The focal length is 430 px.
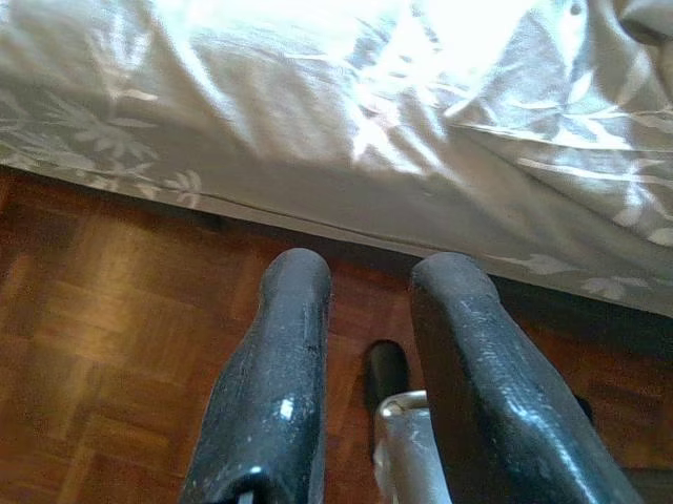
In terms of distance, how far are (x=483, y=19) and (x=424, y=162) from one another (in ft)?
0.344

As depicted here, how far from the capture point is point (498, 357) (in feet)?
0.203

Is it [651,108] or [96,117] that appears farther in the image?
[96,117]

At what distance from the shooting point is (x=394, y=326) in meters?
0.703

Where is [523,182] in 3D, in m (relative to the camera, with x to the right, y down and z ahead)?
(0.126, -0.047, 0.285)

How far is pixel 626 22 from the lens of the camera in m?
0.260

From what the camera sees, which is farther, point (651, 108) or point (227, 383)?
point (651, 108)

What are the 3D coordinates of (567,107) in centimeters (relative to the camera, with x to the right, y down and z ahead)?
(15.5, -9.7, 28.0)

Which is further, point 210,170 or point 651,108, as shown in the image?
point 210,170

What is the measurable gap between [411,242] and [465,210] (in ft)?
0.293

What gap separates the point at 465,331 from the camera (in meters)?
0.068

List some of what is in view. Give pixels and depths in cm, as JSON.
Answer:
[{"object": "wooden floor", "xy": [95, 316], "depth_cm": 70.2}]

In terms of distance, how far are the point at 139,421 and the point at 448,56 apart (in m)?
0.695

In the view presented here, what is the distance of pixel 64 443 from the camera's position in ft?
2.226

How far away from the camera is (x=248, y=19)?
294 millimetres

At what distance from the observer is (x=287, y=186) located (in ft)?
1.148

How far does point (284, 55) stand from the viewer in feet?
0.959

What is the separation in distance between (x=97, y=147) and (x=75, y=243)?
0.407 metres
